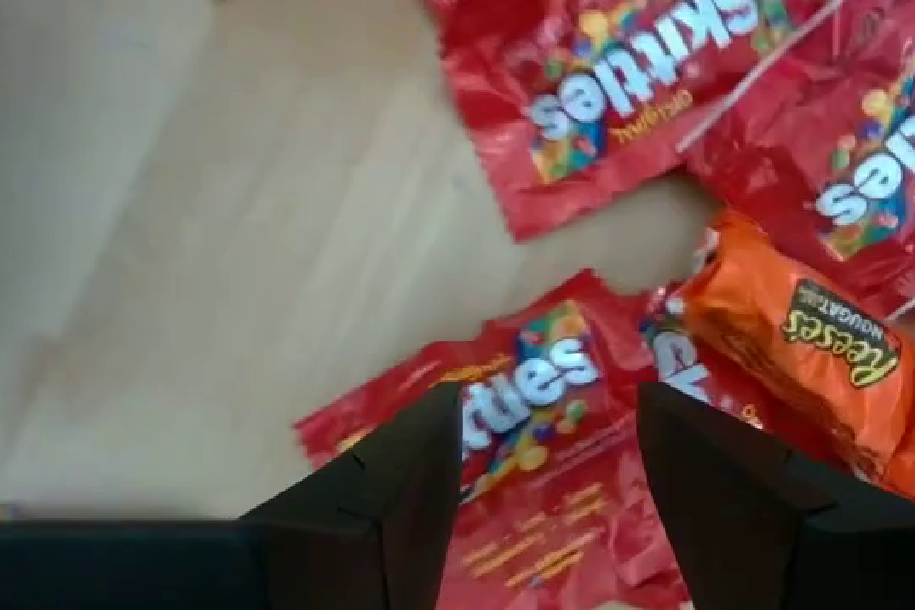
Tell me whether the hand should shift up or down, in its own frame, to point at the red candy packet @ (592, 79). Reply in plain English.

In the tool frame, the vertical direction toward the red candy packet @ (592, 79) is up.

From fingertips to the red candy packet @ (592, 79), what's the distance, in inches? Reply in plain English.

From the end effector fingertips to the red candy packet @ (592, 79) it is 3.0 in.

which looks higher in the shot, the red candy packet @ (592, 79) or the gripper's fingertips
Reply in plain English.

The red candy packet @ (592, 79) is higher in the shot.

